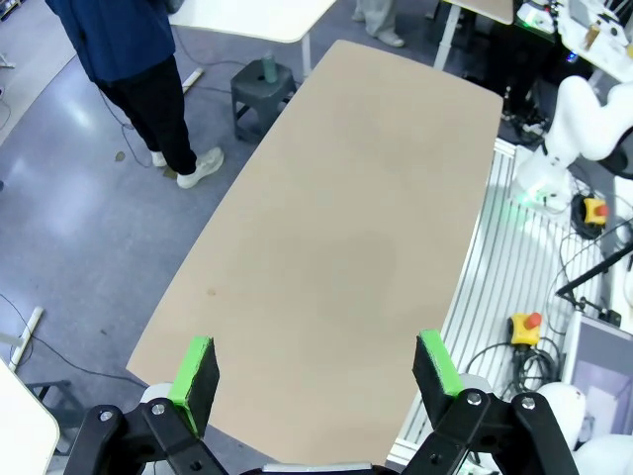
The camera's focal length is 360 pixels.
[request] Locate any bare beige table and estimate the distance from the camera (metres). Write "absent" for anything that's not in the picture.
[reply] 346,218, 0.85m
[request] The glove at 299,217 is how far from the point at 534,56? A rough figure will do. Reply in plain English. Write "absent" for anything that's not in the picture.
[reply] absent
